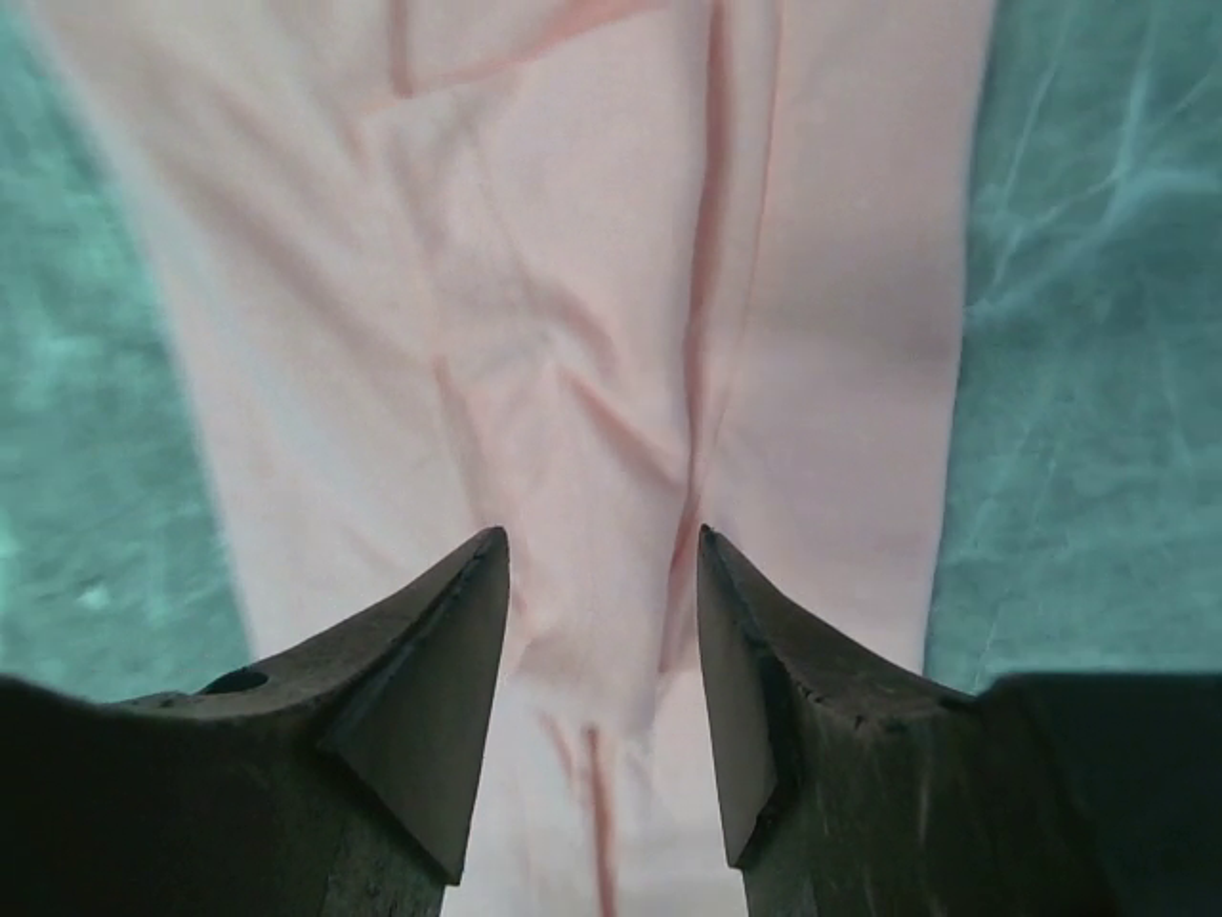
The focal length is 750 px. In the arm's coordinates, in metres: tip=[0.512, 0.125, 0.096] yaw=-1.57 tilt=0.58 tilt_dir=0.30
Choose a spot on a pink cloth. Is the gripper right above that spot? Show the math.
Pink cloth: at (587, 276)
Going straight down, the gripper lands at: (658, 442)
Gap right in the image ≈ -0.019 m
Gap up in the image ≈ 0.047 m
Image right, in the arm's axes = (cos(yaw), sin(yaw)) = (cos(-1.57), sin(-1.57)) = (0.001, -1.000)
Image up, in the arm's axes = (-sin(yaw), cos(yaw)) = (1.000, 0.001)
Move = gap right × image right + gap up × image up = -0.019 × (0.001, -1.000) + 0.047 × (1.000, 0.001) = (0.047, 0.019) m
New position = tip + move = (0.512, 0.125) + (0.047, 0.019) = (0.559, 0.144) m
Distance to move = √(0.047² + 0.019²) = 0.051 m
Lined up (within 0.02 m)? 0.051 ≥ 0.02, so no
